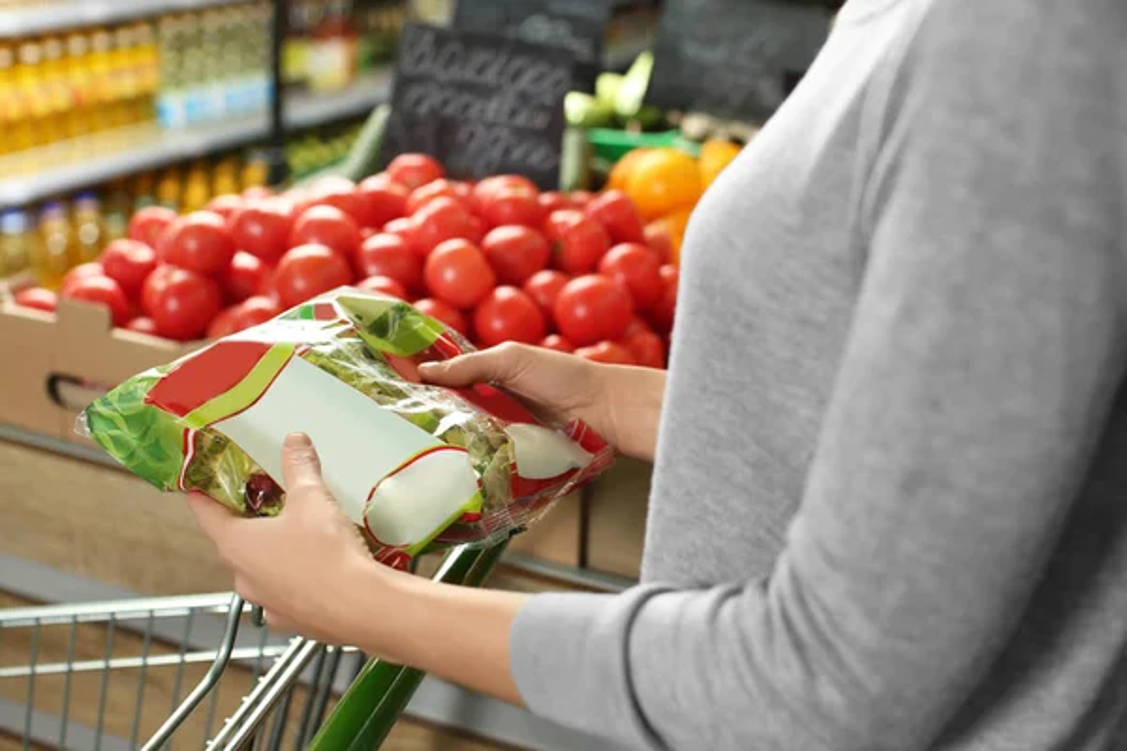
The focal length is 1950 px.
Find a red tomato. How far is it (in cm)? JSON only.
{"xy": [592, 310], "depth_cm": 166.2}
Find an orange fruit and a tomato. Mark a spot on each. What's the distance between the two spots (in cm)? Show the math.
Orange fruit: pixel (663, 183), depth ≈ 200.7 cm
Tomato: pixel (308, 273), depth ≈ 167.3 cm
Gap in the image plane ≈ 33.9 cm
Depth gap = 200.7 - 167.3 = 33.4 cm
Distance = √(gap in the image plane² + depth gap²) = √(33.9² + 33.4²) = 47.6 cm
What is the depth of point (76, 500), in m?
1.669
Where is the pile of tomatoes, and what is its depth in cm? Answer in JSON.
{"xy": [401, 256], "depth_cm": 173.3}
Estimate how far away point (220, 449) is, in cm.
116.9
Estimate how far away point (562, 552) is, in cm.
155.4
